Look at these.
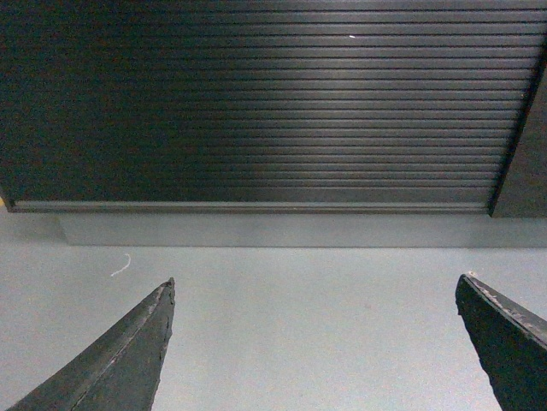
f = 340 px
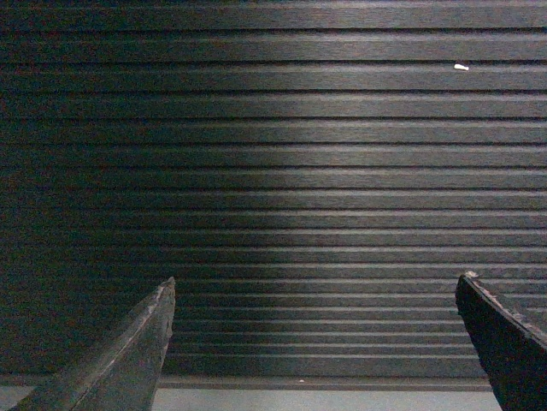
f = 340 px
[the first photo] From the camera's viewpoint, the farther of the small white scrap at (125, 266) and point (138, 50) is the small white scrap at (125, 266).
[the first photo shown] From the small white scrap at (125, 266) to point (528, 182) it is 110.9 centimetres.
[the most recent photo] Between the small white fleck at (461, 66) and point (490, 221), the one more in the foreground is the small white fleck at (461, 66).
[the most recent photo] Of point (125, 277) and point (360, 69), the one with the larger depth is point (125, 277).
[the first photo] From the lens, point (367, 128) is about 81.7 centimetres away.
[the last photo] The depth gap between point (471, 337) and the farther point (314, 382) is 38.3 centimetres.
